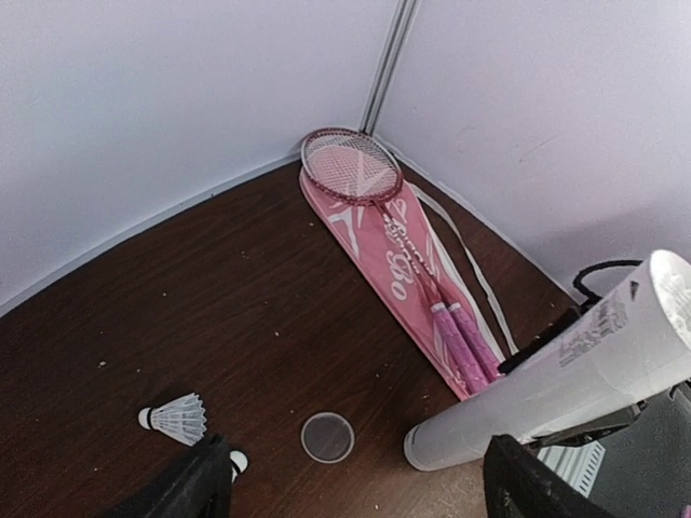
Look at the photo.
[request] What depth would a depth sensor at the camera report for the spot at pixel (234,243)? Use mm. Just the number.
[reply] 576
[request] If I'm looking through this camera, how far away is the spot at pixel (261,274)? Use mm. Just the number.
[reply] 552
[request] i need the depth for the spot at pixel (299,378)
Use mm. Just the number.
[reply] 465
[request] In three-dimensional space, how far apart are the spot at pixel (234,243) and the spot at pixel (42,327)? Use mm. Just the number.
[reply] 344
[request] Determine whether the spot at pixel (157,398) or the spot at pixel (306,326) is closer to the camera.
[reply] spot at pixel (157,398)
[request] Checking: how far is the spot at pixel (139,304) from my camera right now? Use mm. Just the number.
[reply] 466
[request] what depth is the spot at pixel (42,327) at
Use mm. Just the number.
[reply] 394
